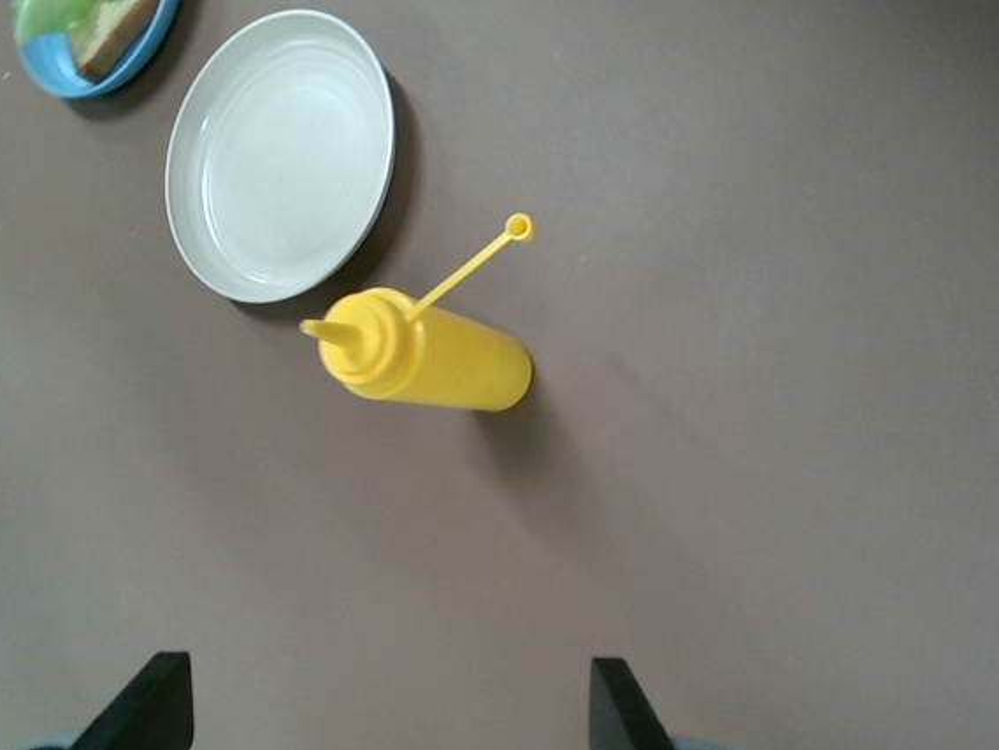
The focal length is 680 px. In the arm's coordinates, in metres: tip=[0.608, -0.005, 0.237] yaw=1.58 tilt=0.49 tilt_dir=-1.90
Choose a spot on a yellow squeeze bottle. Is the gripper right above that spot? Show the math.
Yellow squeeze bottle: pixel (392, 346)
Where the gripper would land: (610, 544)
Error right in the image ≈ -0.053 m
Error up in the image ≈ 0.094 m
Image right, in the arm's axes = (cos(yaw), sin(yaw)) = (cos(1.58), sin(1.58)) = (-0.009, 1.000)
Image up, in the arm's axes = (-sin(yaw), cos(yaw)) = (-1.000, -0.009)
Move = error right * image right + error up * image up = -0.053 * (-0.009, 1.000) + 0.094 * (-1.000, -0.009) = (-0.094, -0.054) m
New position = tip + move = (0.608, -0.005) + (-0.094, -0.054) = (0.514, -0.059) m
Distance to move = sqrt((-0.094)^2 + (-0.054)^2) = 0.108 m
Lined up (within 0.02 m)? 0.108 >= 0.02, so no
